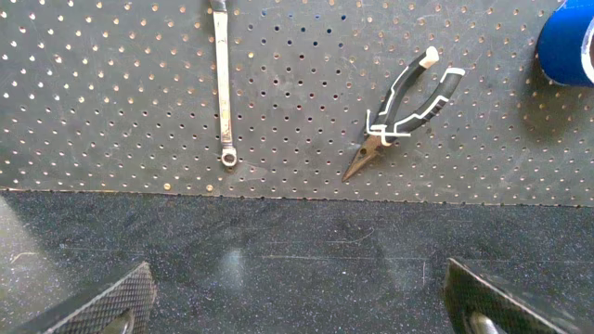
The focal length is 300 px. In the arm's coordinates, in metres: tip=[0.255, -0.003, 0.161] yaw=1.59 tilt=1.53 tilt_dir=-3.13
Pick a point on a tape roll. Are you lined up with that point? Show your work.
Tape roll: pixel (563, 46)
Where the gripper would land if it went straight down: below the image
Error right in the image ≈ 0.239 m
Error up in the image ≈ 0.249 m
Image right, in the arm's axes = (cos(yaw), sin(yaw)) = (cos(1.59), sin(1.59)) = (-0.019, 1.000)
Image up, in the arm's axes = (-sin(yaw), cos(yaw)) = (-1.000, -0.019)
Move = error right · image right + error up · image up = 0.239 · (-0.019, 1.000) + 0.249 · (-1.000, -0.019) = (-0.254, 0.234) m
Goal = tip + move = (0.255, -0.003) + (-0.254, 0.234) = (0.001, 0.231) m
Distance to move = √((-0.254)² + 0.234²) = 0.345 m
Lined up (within 0.02 m)? 0.345 ≥ 0.02, so no
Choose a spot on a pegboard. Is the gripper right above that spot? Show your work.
Pegboard: pixel (109, 105)
Where the gripper would land if it went straight down: below the image
Error right in the image ≈ -0.210 m
Error up in the image ≈ 0.239 m
Image right, in the arm's axes = (cos(yaw), sin(yaw)) = (cos(1.59), sin(1.59)) = (-0.019, 1.000)
Image up, in the arm's axes = (-sin(yaw), cos(yaw)) = (-1.000, -0.019)
Move = error right · image right + error up · image up = -0.210 · (-0.019, 1.000) + 0.239 · (-1.000, -0.019) = (-0.235, -0.215) m
Goal = tip + move = (0.255, -0.003) + (-0.235, -0.215) = (0.020, -0.218) m
Distance to move = √((-0.235)² + (-0.215)²) = 0.319 m
Lined up (within 0.02 m)? 0.319 ≥ 0.02, so no
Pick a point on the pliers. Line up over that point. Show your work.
Pliers: pixel (380, 138)
Where the gripper would land if it went straight down: below the image
Error right in the image ≈ 0.083 m
Error up in the image ≈ 0.228 m
Image right, in the arm's axes = (cos(yaw), sin(yaw)) = (cos(1.59), sin(1.59)) = (-0.019, 1.000)
Image up, in the arm's axes = (-sin(yaw), cos(yaw)) = (-1.000, -0.019)
Move = error right · image right + error up · image up = 0.083 · (-0.019, 1.000) + 0.228 · (-1.000, -0.019) = (-0.230, 0.079) m
Goal = tip + move = (0.255, -0.003) + (-0.230, 0.079) = (0.025, 0.076) m
Distance to move = √((-0.230)² + 0.079²) = 0.243 m
Lined up already (within 0.02 m)? 0.243 ≥ 0.02, so no
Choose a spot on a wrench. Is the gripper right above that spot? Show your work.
Wrench: pixel (221, 23)
Where the gripper would land if it went straight down: below the image
Error right in the image ≈ -0.086 m
Error up in the image ≈ 0.249 m
Image right, in the arm's axes = (cos(yaw), sin(yaw)) = (cos(1.59), sin(1.59)) = (-0.019, 1.000)
Image up, in the arm's axes = (-sin(yaw), cos(yaw)) = (-1.000, -0.019)
Move = error right · image right + error up · image up = -0.086 · (-0.019, 1.000) + 0.249 · (-1.000, -0.019) = (-0.247, -0.091) m
Goal = tip + move = (0.255, -0.003) + (-0.247, -0.091) = (0.008, -0.094) m
Distance to move = √((-0.247)² + (-0.091)²) = 0.263 m
Lined up (within 0.02 m)? 0.263 ≥ 0.02, so no
